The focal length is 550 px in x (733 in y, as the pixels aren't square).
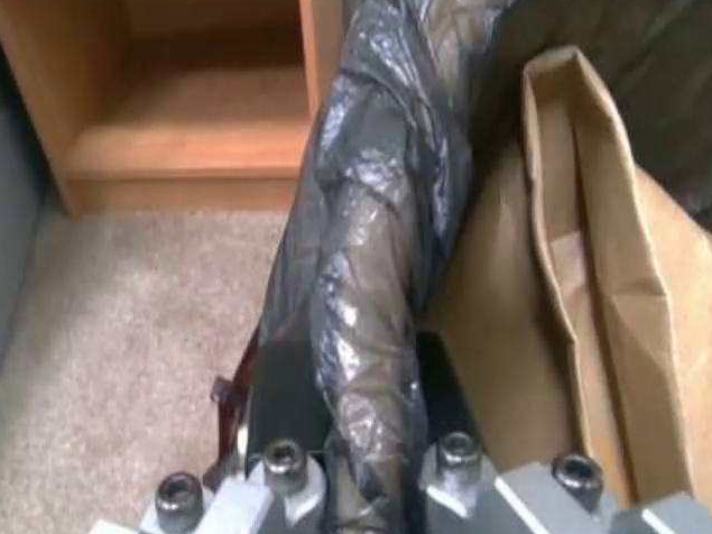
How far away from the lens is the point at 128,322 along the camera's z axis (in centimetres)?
66.4

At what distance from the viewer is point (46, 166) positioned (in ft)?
2.478

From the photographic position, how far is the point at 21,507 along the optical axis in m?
0.533

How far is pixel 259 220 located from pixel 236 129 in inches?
4.14

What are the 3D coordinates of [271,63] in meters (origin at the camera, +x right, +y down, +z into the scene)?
(-0.132, -0.235, 0.851)

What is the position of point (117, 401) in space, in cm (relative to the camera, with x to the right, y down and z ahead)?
(-27.7, 11.6, 60.2)

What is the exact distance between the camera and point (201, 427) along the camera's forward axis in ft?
1.903

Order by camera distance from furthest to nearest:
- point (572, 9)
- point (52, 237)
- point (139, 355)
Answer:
point (52, 237) > point (139, 355) > point (572, 9)

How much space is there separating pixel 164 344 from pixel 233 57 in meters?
0.392

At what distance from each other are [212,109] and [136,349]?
0.300 m

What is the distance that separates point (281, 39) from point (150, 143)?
251 millimetres

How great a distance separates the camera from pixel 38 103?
683mm

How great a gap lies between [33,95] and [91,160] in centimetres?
10.4

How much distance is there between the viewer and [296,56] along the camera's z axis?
855 mm

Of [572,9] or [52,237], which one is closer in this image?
[572,9]

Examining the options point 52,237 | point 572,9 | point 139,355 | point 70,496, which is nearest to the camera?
point 572,9

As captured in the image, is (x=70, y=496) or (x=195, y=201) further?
(x=195, y=201)

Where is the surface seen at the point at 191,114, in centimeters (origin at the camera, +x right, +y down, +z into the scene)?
(-24.4, -16.8, 79.5)

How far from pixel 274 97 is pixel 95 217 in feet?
0.968

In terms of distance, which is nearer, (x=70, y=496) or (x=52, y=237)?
(x=70, y=496)

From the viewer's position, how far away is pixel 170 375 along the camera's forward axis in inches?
24.36

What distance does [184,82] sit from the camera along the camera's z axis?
33.19 inches

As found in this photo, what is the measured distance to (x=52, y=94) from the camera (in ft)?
2.330
